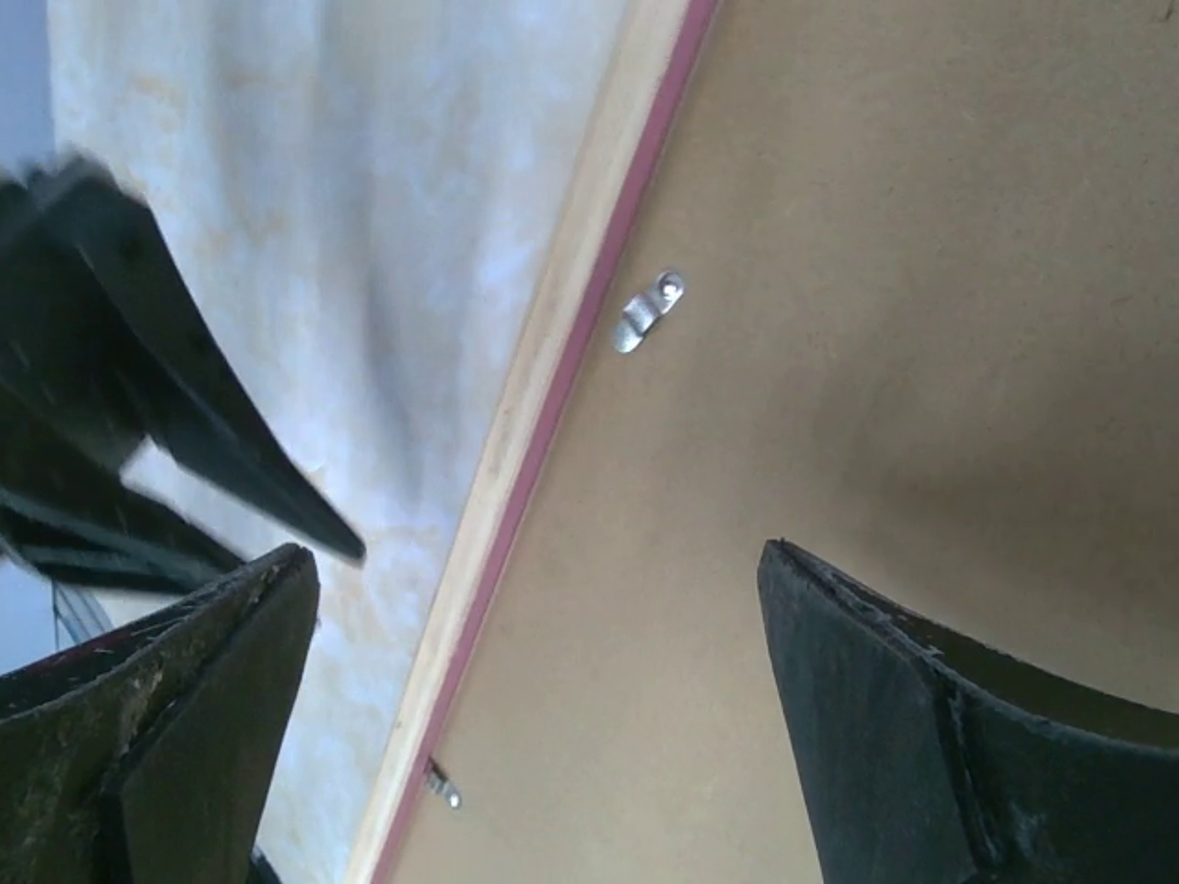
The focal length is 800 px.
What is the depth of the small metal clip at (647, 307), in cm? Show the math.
Real span ≈ 2.4 cm
Endpoints: (614, 345), (677, 273)
Span in pixels = √((677 - 614)² + (345 - 273)²) = 96 px
Distance = focal length · real span / span in pixels = 800 · 2.4 / 96 = 20.0 cm
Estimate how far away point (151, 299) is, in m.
0.197
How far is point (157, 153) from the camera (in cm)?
38.6
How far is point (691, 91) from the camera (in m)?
0.176
